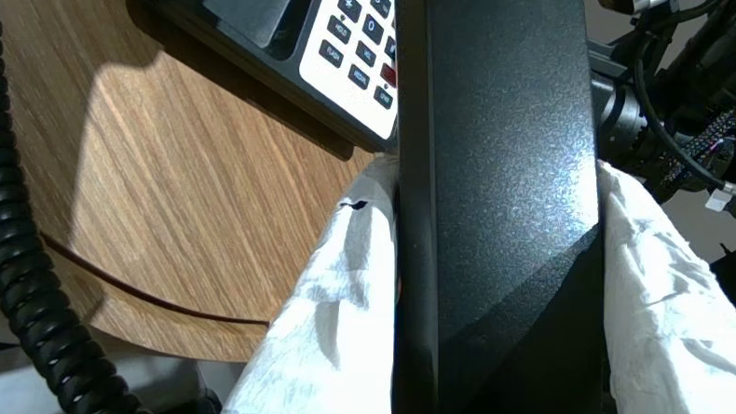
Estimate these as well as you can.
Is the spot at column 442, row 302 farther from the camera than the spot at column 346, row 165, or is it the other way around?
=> spot at column 346, row 165
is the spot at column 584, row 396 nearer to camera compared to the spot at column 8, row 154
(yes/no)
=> yes
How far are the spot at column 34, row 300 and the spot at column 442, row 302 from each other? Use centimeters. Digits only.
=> 13.4
